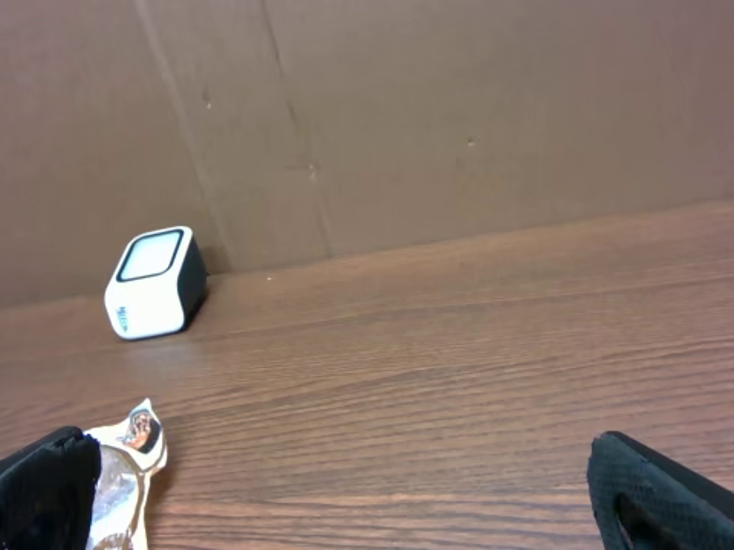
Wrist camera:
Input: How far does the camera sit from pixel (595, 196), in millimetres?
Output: 578
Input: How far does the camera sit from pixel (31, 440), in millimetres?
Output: 433
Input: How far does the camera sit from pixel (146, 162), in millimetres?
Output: 637
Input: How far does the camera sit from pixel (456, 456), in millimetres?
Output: 320
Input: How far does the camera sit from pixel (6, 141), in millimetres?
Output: 656
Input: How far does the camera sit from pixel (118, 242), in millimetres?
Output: 700
